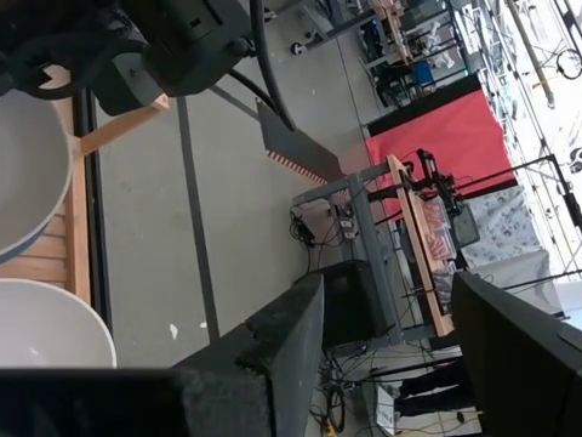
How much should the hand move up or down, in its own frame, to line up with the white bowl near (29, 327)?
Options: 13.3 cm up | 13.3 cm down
13.3 cm down
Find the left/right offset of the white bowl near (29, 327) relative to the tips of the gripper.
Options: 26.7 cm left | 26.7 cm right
26.7 cm left
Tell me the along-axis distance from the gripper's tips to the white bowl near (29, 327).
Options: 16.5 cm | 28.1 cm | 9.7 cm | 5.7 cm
16.5 cm
